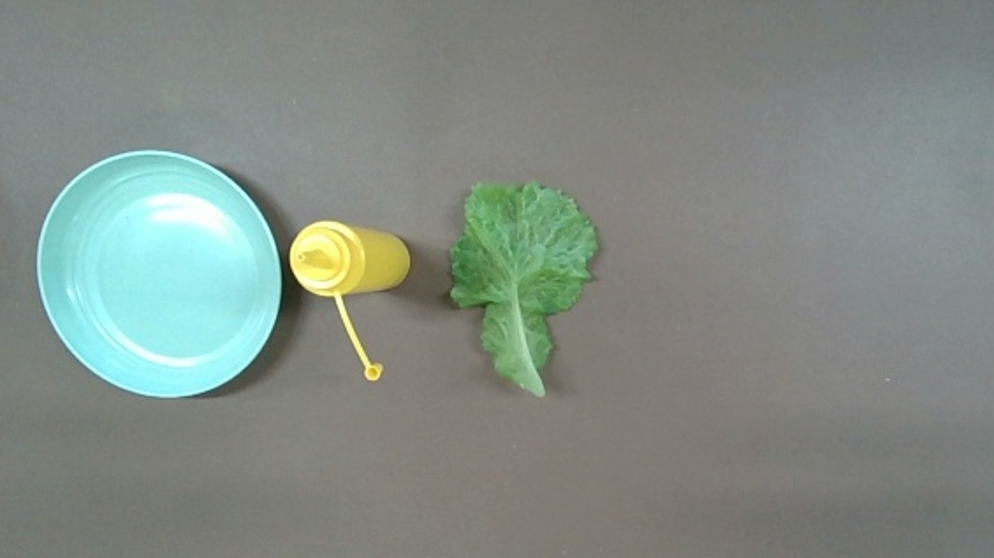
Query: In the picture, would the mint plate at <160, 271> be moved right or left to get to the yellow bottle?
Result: Right.
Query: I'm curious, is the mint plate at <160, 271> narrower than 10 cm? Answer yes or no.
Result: No.
